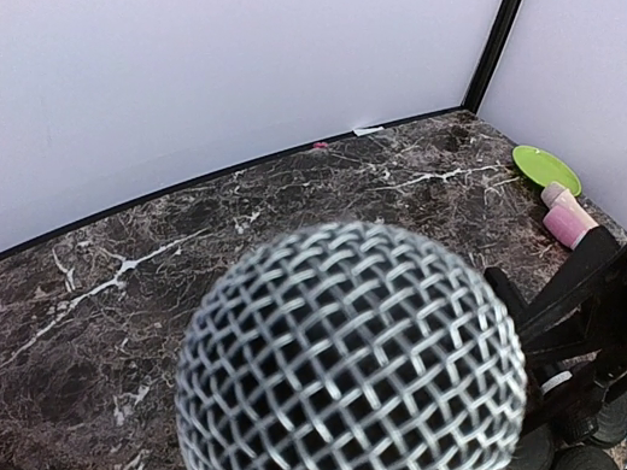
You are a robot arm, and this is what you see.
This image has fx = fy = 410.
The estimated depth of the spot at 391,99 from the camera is 722 millimetres.
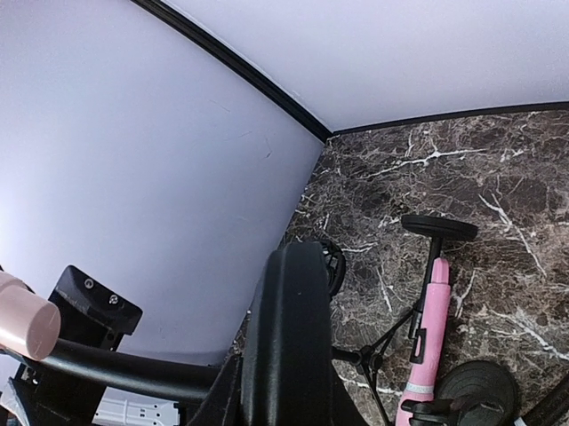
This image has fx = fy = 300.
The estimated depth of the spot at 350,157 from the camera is 700 millimetres.
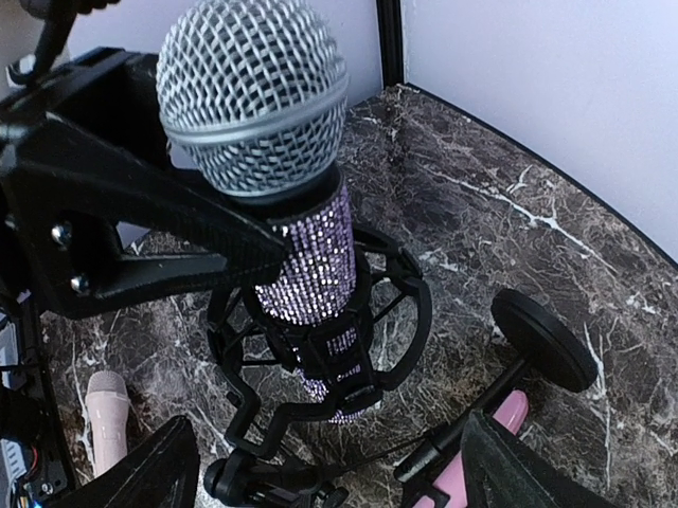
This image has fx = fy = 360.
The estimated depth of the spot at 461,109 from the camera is 544 millimetres.
